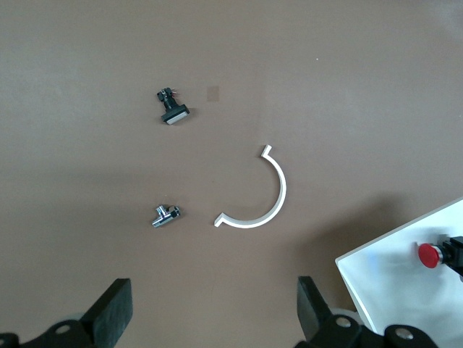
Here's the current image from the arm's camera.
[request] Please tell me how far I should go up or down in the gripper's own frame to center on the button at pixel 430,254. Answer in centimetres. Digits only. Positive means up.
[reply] -8.3
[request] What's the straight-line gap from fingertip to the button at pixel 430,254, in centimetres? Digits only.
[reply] 42.2
